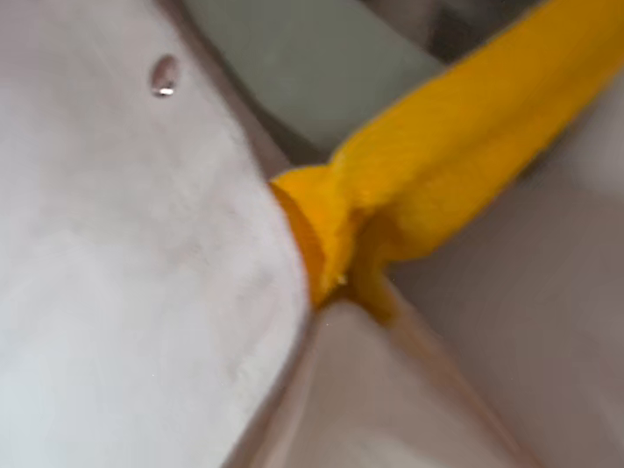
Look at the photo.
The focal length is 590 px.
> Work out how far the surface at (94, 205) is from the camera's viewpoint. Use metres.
0.157
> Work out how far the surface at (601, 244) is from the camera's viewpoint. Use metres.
0.141
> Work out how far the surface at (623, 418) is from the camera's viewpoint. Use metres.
0.134
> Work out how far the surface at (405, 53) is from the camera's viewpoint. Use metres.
0.137
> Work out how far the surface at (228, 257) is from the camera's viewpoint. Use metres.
0.129
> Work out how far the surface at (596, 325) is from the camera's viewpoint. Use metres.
0.139
